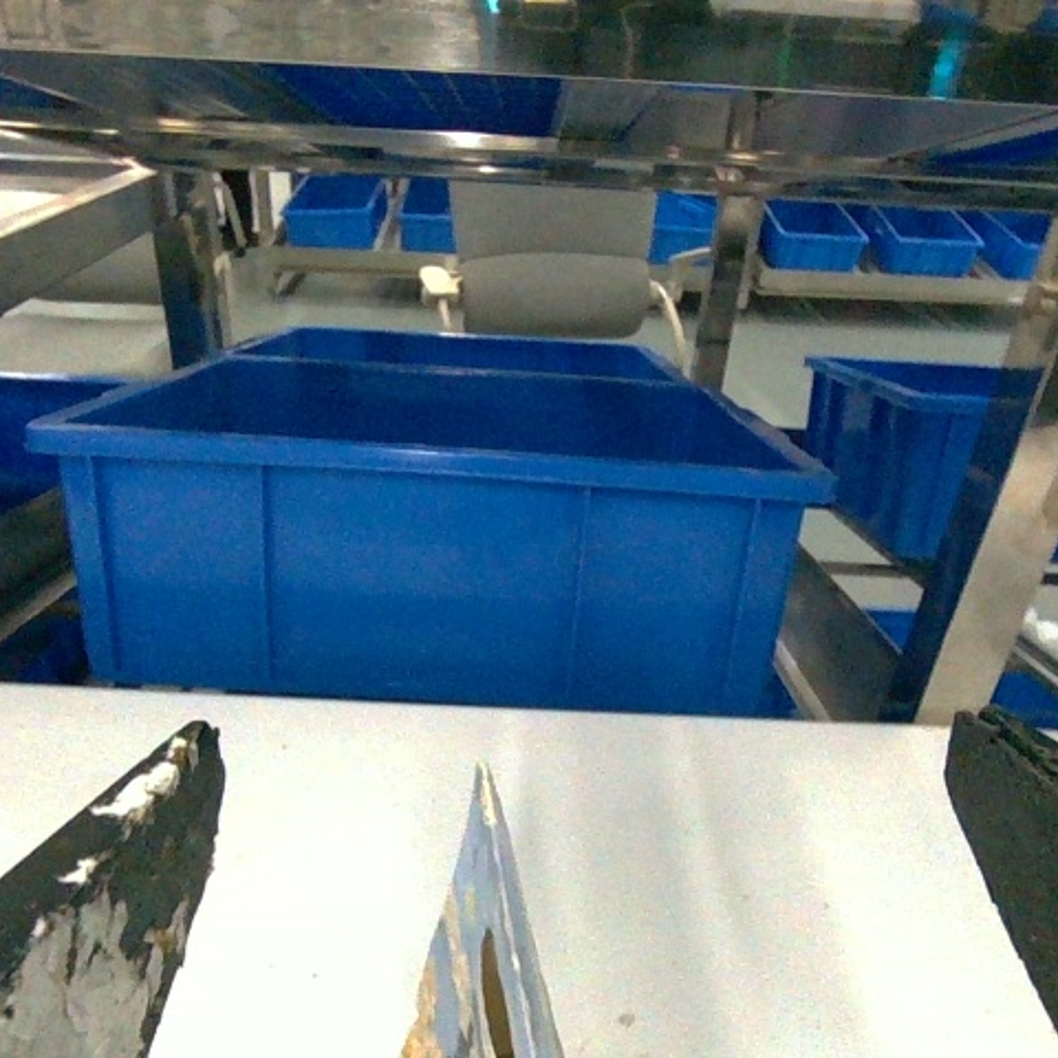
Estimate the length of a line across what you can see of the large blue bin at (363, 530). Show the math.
Actual size ~ 42.7 cm
Edge pixels: (68, 513), (790, 556)
Size in the image = sqrt((790 - 68)**2 + (556 - 513)**2) = 723 px
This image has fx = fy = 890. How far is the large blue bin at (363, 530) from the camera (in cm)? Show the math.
Distance from the camera = focal length * actual size / size in the image = 890 * 42.7 / 723 = 52.6 cm
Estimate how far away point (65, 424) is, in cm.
50.4
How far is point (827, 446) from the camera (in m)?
1.085
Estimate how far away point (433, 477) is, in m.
0.507
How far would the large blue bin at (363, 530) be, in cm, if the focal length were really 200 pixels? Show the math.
Distance from the camera = focal length * actual size / size in the image = 200 * 42.7 / 723 = 11.8 cm
